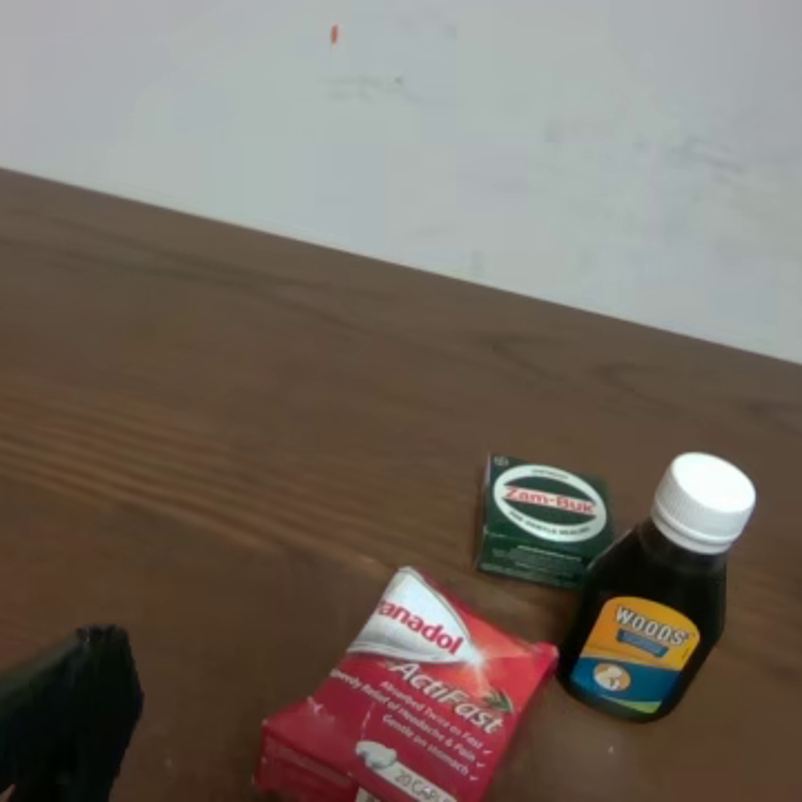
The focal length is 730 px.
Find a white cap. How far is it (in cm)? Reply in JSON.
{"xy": [702, 511], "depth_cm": 23.0}
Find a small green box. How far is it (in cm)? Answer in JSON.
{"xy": [549, 526], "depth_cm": 33.5}
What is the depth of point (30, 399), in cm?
38.2
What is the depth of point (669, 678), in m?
0.269
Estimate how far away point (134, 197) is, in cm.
63.0
